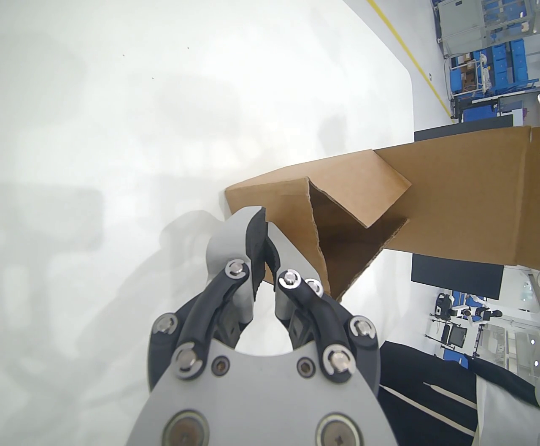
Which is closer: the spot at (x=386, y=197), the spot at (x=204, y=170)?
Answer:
When the spot at (x=386, y=197) and the spot at (x=204, y=170) are compared by distance to the camera, the closer is the spot at (x=386, y=197).
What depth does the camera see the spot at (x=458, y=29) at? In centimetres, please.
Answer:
Relative to the camera, the spot at (x=458, y=29) sits at a depth of 345.5cm.
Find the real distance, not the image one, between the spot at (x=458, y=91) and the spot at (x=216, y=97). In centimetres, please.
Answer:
From the spot at (x=458, y=91) to the spot at (x=216, y=97) it is 748.1cm.
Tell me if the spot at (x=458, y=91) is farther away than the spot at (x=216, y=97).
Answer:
Yes
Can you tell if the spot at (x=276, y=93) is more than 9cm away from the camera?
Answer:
Yes
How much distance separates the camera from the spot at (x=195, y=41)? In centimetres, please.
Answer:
Seen from the camera, the spot at (x=195, y=41) lies at a depth of 13.9cm.
